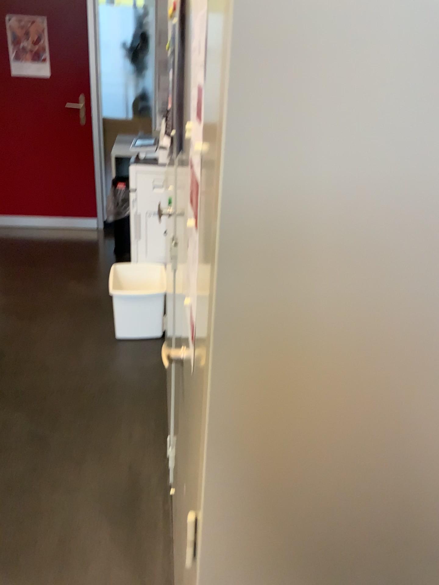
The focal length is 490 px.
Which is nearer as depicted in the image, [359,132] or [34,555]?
[359,132]

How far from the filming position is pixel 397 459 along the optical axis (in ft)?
1.73

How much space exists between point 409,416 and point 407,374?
0.05 meters

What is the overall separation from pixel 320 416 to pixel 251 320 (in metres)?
0.13

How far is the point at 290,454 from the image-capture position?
51 cm

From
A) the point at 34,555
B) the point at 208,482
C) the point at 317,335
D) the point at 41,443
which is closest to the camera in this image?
the point at 317,335

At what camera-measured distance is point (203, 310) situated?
0.52m

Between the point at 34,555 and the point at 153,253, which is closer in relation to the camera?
the point at 34,555

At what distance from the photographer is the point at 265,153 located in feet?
1.22

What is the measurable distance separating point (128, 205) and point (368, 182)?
3.59 m

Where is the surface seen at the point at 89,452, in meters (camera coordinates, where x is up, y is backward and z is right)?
(-0.67, -1.96, -0.52)

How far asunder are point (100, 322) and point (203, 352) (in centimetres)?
245

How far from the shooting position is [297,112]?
366mm

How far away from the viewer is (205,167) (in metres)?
0.52

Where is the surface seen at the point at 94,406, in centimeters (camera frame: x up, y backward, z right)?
(-55, -221, -57)

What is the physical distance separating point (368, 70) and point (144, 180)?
3.03 meters

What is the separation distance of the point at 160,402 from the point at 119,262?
160 centimetres

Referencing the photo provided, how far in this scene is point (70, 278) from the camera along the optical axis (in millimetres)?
3391

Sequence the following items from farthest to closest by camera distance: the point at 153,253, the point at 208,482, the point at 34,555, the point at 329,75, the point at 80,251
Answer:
the point at 80,251 → the point at 153,253 → the point at 34,555 → the point at 208,482 → the point at 329,75

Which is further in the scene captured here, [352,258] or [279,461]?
[279,461]

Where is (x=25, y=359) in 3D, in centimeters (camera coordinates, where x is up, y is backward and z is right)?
(-38, -252, -100)

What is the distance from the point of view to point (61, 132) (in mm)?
4133

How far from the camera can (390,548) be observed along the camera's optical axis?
627mm
